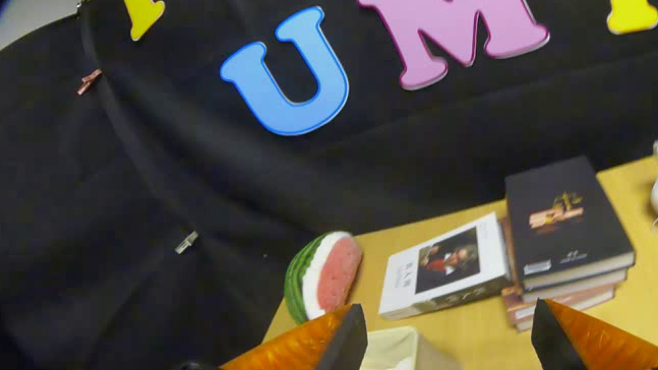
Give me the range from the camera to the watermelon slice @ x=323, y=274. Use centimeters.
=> 71.1 cm
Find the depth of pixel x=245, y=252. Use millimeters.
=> 1223 mm
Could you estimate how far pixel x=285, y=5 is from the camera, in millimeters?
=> 714 mm
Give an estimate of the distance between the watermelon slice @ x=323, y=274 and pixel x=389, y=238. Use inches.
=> 9.2 in
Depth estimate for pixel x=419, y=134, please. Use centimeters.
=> 79.3 cm
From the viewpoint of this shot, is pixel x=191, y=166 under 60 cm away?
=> no
